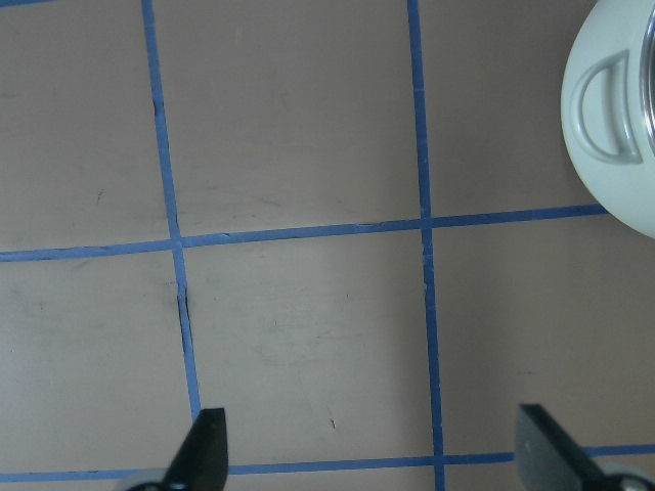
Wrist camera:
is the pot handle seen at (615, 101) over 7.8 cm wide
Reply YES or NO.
NO
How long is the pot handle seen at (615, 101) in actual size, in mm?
64 mm
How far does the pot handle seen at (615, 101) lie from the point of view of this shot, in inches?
12.0 in
